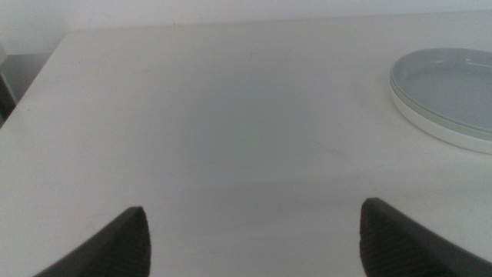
1. In this image, is the white bowl near (453, 138) less than 20 cm from the tips of the fingers?
no
